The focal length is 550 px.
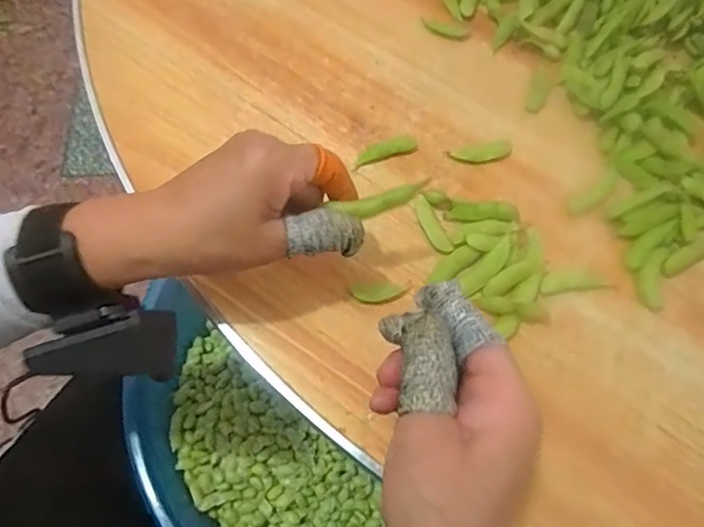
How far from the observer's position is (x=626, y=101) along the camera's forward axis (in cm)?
40.7

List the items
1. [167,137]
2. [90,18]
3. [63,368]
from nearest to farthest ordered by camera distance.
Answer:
[63,368] → [167,137] → [90,18]

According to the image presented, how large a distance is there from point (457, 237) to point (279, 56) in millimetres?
200

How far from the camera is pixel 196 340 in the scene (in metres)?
0.547

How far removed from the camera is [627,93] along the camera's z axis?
40.8 centimetres

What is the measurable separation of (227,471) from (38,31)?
1.461m

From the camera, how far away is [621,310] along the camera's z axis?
0.354 m

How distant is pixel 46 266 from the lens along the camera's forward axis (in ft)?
0.851

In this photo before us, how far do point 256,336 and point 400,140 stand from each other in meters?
0.173

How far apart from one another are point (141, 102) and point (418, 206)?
0.213 meters

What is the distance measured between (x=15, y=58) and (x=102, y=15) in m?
1.245

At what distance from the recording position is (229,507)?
18.54 inches

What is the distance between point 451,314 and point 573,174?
201 millimetres

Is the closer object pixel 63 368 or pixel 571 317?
pixel 63 368

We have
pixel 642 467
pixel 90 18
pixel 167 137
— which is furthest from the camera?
pixel 90 18

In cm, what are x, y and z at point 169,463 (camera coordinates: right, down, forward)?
(-15.1, 16.6, 46.2)

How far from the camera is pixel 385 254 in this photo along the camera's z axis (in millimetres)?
362

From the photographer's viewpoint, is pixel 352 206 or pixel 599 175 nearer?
pixel 352 206

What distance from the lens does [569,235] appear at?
14.69 inches

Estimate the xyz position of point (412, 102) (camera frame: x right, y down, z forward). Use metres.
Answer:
(0.046, -0.122, 0.413)

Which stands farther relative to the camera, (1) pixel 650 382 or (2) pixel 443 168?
(2) pixel 443 168

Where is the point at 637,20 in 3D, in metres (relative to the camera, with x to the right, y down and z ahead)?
(0.231, -0.196, 0.439)

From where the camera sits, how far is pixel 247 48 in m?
0.426
